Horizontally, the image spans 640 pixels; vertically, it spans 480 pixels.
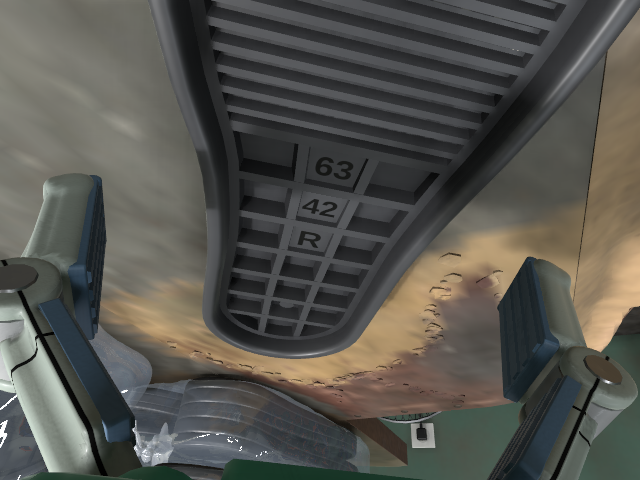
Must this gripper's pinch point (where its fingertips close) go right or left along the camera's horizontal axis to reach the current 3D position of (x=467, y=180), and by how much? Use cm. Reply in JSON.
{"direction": "right", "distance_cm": 4.5}

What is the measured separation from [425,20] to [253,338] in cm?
18.1

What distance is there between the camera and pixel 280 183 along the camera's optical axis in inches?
5.47

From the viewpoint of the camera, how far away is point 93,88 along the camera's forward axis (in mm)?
134

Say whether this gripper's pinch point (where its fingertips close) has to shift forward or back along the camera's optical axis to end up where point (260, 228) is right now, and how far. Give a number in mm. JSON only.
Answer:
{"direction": "forward", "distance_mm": 41}

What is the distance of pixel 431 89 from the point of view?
110mm

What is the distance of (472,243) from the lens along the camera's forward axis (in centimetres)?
18.5

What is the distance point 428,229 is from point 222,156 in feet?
0.24

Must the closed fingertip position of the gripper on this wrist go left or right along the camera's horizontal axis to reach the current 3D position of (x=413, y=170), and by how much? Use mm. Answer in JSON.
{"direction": "right", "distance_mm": 31}

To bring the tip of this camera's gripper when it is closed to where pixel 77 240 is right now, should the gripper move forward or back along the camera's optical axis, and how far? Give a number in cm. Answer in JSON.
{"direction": "back", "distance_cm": 3.9}

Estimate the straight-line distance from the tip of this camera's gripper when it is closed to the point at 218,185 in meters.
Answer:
0.04

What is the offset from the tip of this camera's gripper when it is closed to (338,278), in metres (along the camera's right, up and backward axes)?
(0.009, -0.015, -0.060)

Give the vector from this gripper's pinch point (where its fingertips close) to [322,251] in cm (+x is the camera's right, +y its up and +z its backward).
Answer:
(0.1, -0.2, -4.3)

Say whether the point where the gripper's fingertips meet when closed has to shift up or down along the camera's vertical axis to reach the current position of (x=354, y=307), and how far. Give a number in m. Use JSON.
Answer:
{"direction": "down", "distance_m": 0.031}

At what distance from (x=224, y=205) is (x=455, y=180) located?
0.08m

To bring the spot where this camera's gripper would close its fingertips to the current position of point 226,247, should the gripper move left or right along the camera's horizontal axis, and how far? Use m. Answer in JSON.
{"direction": "left", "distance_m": 0.038}

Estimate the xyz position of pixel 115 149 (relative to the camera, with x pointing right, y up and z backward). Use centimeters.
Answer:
(-7.8, 3.4, -15.5)

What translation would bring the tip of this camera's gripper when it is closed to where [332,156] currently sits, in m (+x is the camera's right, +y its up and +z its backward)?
(0.004, 0.029, -0.003)

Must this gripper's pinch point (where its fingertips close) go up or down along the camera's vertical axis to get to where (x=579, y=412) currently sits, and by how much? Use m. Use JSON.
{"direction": "down", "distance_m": 0.031}

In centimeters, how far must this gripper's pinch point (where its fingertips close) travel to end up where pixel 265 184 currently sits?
3.6
